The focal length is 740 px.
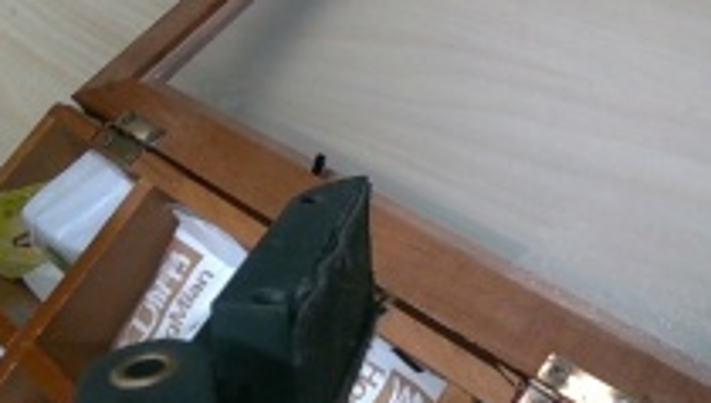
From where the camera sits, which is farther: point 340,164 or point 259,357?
point 340,164

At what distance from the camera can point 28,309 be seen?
0.858 ft

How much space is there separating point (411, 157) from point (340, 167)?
0.029 m

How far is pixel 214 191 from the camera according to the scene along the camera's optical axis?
23.1 centimetres

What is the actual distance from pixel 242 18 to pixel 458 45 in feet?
0.369

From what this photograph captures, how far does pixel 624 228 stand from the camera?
0.693ft

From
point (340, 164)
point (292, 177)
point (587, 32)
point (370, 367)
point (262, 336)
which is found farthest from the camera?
point (340, 164)

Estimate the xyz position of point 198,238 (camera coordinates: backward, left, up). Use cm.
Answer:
(-24.1, 4.7, -1.1)

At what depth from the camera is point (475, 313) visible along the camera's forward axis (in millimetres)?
171

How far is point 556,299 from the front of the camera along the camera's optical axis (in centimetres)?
16.6

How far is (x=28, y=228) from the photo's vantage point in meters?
0.282

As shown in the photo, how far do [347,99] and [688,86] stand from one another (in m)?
0.128

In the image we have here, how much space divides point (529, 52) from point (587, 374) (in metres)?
0.138

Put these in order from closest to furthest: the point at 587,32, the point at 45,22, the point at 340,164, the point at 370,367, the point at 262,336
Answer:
the point at 262,336 → the point at 370,367 → the point at 587,32 → the point at 340,164 → the point at 45,22

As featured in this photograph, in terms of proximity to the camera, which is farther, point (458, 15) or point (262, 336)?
point (458, 15)

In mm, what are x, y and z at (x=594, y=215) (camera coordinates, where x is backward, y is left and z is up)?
(-218, -73, -4)

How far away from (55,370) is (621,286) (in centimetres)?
16.1

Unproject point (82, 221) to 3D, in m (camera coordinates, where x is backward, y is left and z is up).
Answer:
(-0.257, 0.086, -0.006)

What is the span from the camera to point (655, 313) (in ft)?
0.644

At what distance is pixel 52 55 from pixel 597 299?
304mm

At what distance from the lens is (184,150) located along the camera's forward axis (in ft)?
0.798

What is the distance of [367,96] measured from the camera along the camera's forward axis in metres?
0.283

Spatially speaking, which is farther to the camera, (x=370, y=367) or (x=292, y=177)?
(x=292, y=177)
